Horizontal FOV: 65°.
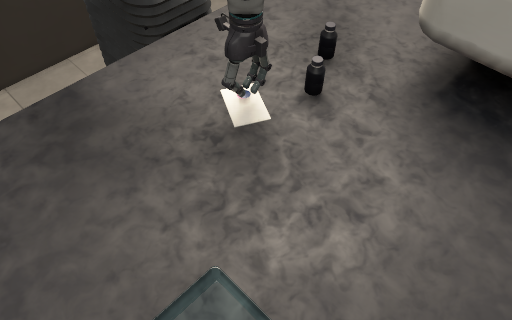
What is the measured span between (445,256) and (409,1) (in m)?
0.787

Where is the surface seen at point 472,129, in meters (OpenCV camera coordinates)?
(0.444, -0.062, 0.828)

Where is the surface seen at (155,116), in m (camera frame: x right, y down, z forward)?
(-0.211, -0.091, 0.848)

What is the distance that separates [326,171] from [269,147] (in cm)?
12.1

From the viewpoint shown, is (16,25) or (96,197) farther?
(16,25)

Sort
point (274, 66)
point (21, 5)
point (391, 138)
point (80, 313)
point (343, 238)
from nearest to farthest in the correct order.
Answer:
point (80, 313) → point (343, 238) → point (391, 138) → point (274, 66) → point (21, 5)

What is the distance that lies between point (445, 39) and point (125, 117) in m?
0.670

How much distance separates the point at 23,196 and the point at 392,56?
851 millimetres

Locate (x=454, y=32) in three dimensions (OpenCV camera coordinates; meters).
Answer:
(0.383, -0.246, 0.780)

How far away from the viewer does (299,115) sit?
0.852m

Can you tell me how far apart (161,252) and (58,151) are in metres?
0.315

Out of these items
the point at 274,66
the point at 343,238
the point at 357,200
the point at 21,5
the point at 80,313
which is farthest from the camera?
the point at 21,5

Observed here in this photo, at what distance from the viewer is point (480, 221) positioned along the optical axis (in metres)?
0.692

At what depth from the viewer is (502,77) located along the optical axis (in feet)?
3.060

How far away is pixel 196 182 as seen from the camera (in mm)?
741

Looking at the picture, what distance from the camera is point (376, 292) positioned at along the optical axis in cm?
61.3

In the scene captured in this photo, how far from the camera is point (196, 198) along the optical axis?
719 mm

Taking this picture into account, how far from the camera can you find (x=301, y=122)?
0.839 m

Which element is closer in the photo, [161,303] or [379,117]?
[161,303]

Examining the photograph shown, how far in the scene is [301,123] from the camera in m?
0.837

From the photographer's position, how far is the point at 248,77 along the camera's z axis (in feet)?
2.742

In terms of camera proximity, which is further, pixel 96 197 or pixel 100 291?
pixel 96 197

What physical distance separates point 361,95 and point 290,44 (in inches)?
9.38
